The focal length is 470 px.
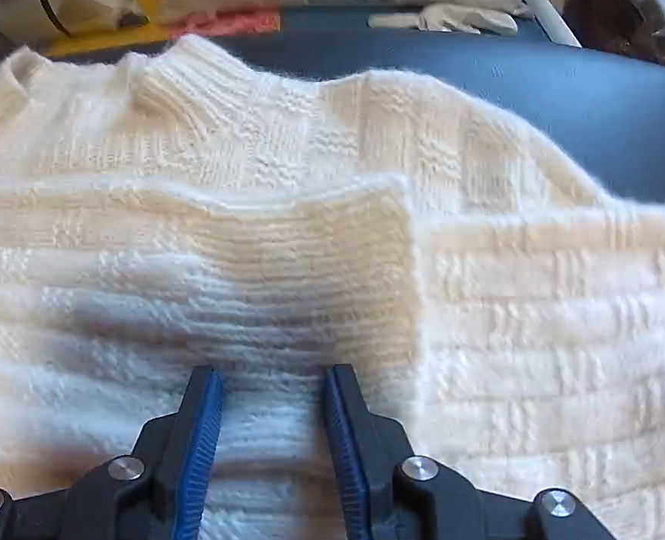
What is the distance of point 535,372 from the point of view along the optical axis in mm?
118

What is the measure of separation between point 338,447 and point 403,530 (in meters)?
0.03

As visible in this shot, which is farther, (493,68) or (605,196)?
(493,68)

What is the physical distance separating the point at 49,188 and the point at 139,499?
4.88 inches

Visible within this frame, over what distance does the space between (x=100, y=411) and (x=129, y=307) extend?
31 mm

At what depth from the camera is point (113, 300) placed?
0.405 feet

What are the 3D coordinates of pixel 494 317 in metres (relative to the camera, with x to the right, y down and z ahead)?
(0.046, 0.013, 0.128)

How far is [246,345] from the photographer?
12.1 centimetres

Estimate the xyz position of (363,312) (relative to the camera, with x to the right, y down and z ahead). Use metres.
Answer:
(0.008, 0.011, 0.122)

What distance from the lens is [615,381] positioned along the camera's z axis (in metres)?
0.11

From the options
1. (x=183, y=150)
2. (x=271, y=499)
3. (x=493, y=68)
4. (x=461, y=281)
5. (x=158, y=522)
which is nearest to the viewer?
(x=158, y=522)

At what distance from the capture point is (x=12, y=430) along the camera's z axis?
10.5cm

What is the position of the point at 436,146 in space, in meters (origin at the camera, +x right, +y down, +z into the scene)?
(0.039, -0.044, 0.164)

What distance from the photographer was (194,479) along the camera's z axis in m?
0.08

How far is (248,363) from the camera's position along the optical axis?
0.392 ft

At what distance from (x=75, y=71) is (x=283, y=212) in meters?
0.17

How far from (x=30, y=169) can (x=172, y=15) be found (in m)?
0.50

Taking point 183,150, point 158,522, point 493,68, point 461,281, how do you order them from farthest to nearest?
point 493,68, point 183,150, point 461,281, point 158,522

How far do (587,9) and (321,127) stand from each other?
1150 mm

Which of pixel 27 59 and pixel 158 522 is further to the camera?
pixel 27 59

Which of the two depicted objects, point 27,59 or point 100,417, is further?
point 27,59

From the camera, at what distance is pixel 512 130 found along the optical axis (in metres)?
0.16

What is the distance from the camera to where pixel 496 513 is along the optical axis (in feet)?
0.23
